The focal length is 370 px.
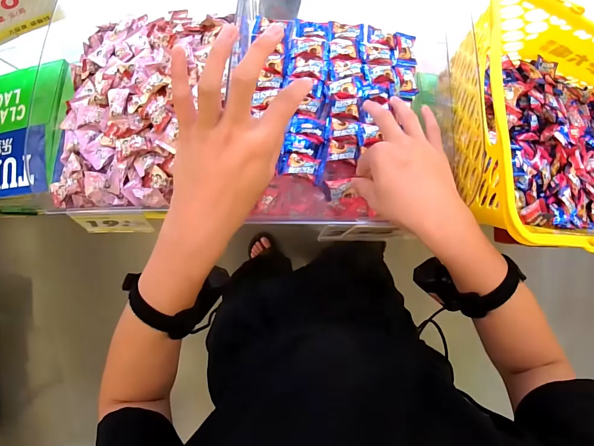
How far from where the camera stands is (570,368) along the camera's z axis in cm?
28.8

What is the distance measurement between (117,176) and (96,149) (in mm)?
46

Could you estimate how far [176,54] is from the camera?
9.62 inches

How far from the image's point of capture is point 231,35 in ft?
0.769

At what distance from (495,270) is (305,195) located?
0.862 feet

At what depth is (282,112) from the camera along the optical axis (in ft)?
0.891

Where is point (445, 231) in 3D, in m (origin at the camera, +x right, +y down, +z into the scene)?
(0.128, 0.008, 0.298)

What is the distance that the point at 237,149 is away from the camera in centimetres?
26.3

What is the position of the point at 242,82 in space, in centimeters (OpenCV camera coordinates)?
(-4.0, -9.8, 24.3)

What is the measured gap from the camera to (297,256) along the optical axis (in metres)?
1.546

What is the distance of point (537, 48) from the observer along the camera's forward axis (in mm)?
400

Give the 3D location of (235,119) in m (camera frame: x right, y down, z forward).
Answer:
(-0.046, -0.074, 0.255)

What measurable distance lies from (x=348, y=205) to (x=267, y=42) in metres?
0.279

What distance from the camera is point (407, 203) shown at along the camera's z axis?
31.2cm

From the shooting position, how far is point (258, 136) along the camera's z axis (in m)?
0.265
